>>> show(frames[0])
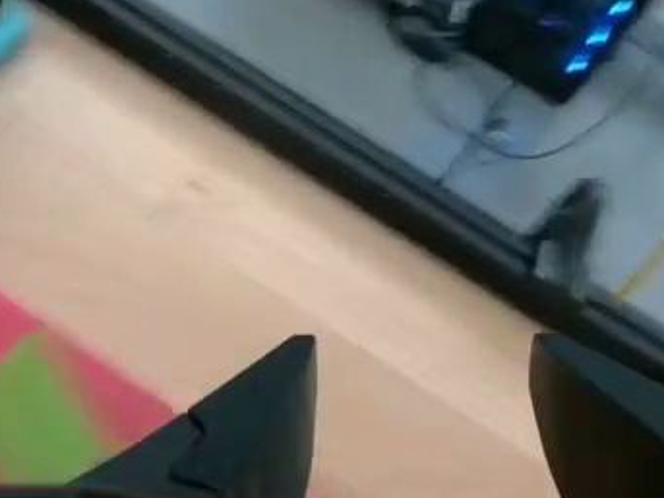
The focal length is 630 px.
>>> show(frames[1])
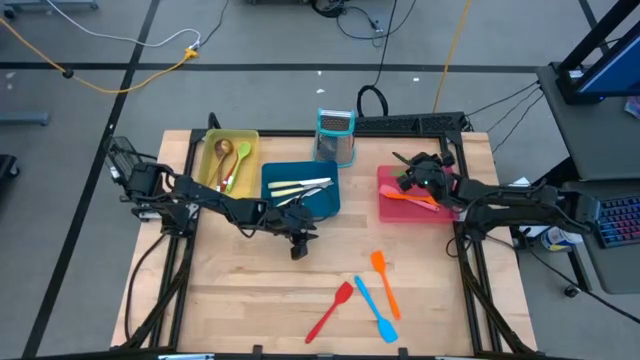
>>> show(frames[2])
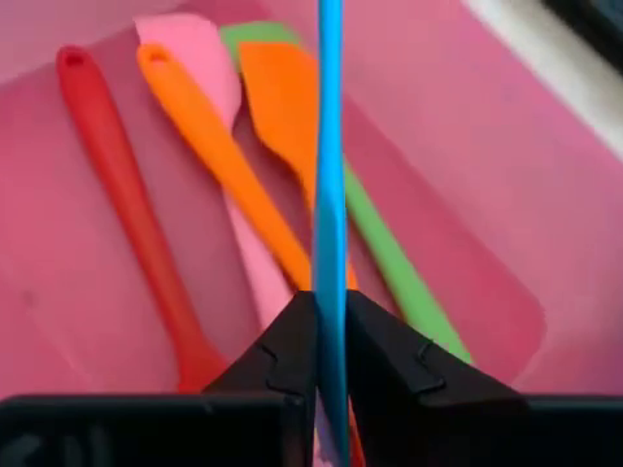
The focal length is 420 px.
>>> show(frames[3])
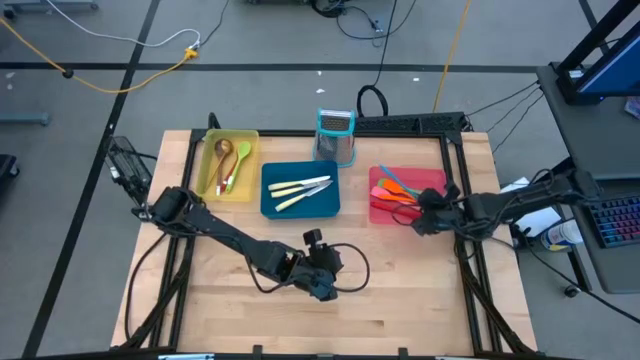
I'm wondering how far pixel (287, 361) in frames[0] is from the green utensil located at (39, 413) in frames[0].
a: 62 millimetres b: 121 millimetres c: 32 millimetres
b: 121 millimetres
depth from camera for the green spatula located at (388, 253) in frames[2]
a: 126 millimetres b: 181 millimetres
b: 181 millimetres
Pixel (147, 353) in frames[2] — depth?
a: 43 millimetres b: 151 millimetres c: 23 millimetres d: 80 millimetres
b: 151 millimetres
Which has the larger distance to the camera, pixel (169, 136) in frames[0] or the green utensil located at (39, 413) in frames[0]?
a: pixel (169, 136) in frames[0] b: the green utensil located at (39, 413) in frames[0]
a: pixel (169, 136) in frames[0]
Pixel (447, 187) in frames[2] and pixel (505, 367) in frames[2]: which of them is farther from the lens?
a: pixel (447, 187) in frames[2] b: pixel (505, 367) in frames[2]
a: pixel (447, 187) in frames[2]
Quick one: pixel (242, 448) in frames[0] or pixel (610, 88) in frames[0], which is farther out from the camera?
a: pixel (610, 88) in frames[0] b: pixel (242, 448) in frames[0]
a: pixel (610, 88) in frames[0]
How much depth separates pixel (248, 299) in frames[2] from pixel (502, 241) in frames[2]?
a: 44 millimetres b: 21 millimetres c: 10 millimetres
a: 44 millimetres
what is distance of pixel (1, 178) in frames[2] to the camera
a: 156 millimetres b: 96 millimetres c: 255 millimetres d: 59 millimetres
a: 156 millimetres
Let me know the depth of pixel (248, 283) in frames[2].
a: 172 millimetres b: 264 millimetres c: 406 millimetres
a: 172 millimetres
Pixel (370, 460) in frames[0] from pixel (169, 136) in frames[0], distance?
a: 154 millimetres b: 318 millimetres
a: 154 millimetres
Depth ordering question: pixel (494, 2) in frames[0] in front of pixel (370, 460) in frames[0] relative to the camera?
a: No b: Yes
a: No
